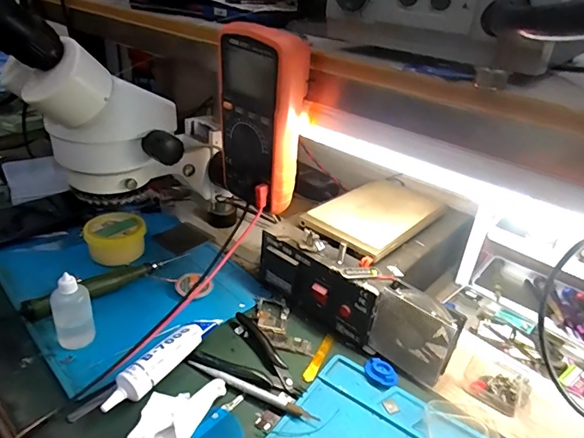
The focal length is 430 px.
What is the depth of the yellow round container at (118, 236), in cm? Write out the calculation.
Edge pixels: (81, 233), (146, 233)
True size across the line of sight ≈ 8.8 cm
Size in pixels = 146 − 81 = 65 px
Depth = focal length × true size ÷ size in pixels = 430 × 8.8 ÷ 65 = 58.2 cm
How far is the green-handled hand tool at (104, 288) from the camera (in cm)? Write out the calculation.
Edge pixels: (21, 314), (188, 253)
True size across the line of sight ≈ 21.8 cm
Size in pixels = √((188 − 21)² + (314 − 253)²) = 178 px
Depth = focal length × true size ÷ size in pixels = 430 × 21.8 ÷ 178 = 52.7 cm
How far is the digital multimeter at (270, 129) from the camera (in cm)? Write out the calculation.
Edge pixels: (269, 27), (269, 212)
True size across the line of sight ≈ 18.9 cm
Size in pixels = 212 − 27 = 185 px
Depth = focal length × true size ÷ size in pixels = 430 × 18.9 ÷ 185 = 43.9 cm
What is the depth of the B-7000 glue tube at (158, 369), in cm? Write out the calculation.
Edge pixels: (102, 412), (207, 320)
True size across the line of sight ≈ 13.8 cm
Size in pixels = √((207 − 102)² + (412 − 320)²) = 140 px
Depth = focal length × true size ÷ size in pixels = 430 × 13.8 ÷ 140 = 42.4 cm
